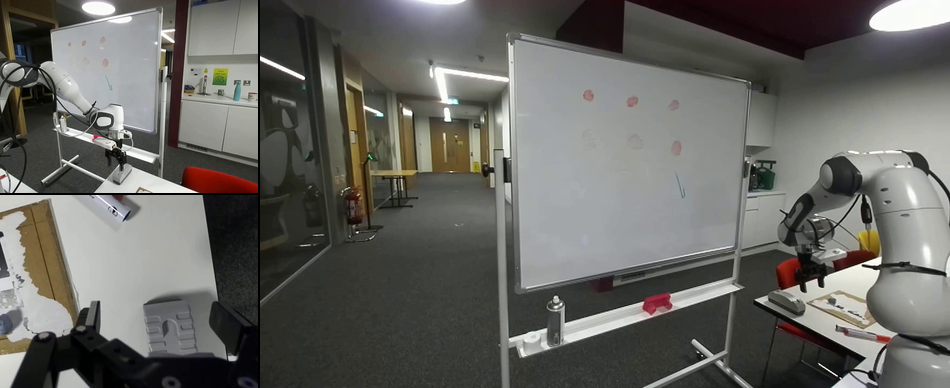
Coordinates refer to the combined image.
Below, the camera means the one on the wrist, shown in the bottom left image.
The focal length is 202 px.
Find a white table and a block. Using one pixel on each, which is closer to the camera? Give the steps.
White table: pixel (151, 252), depth ≈ 26.6 cm
Block: pixel (170, 332), depth ≈ 23.1 cm
Comparison: 23.1 < 26.6
Closer to the camera: block
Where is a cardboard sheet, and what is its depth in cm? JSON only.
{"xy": [43, 258], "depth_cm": 28.6}
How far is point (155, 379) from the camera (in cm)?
7.4
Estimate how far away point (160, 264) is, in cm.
26.8
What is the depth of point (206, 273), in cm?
26.1
